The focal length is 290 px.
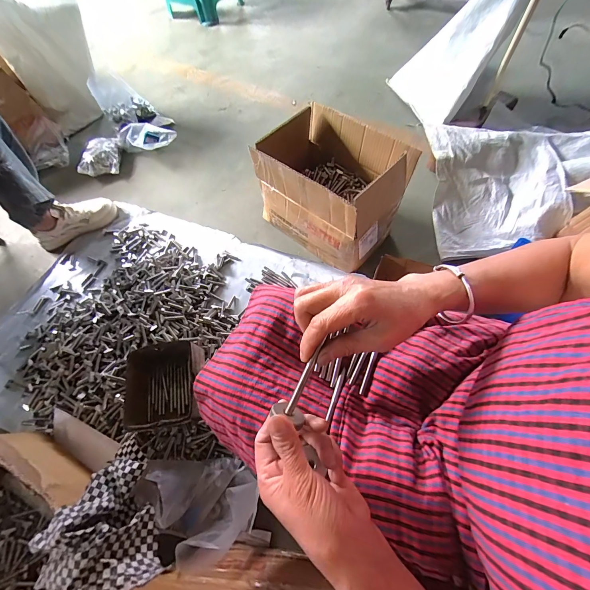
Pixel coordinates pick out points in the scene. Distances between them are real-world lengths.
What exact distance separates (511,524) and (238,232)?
0.893 m

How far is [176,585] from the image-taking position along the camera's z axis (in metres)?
0.409

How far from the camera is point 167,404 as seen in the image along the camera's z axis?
1.968 ft

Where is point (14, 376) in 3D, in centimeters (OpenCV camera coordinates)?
(-74.6, 21.6, 76.3)

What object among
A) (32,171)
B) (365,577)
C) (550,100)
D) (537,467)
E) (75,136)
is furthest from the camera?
(75,136)

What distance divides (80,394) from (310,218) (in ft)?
2.246

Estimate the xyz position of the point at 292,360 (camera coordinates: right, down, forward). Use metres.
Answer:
(-0.004, 0.084, 0.370)

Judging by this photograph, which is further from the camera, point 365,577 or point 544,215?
point 544,215

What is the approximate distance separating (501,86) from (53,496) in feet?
6.006

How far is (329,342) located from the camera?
24.9 centimetres

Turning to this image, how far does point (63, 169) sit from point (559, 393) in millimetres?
1558

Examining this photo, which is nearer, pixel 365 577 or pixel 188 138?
pixel 365 577

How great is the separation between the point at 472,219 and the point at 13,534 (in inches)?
52.94

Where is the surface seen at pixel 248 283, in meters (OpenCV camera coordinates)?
(-0.137, -0.034, 0.835)

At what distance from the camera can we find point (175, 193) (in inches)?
40.87

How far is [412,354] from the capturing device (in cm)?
34.7

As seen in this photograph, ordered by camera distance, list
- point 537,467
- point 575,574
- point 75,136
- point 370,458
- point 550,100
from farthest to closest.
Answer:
point 75,136 → point 550,100 → point 370,458 → point 537,467 → point 575,574

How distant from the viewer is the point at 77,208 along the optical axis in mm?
929

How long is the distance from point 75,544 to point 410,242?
96.5cm

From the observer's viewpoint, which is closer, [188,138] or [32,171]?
[32,171]

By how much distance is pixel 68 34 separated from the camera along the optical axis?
101.8cm

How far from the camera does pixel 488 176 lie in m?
0.905

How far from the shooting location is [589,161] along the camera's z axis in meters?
0.876
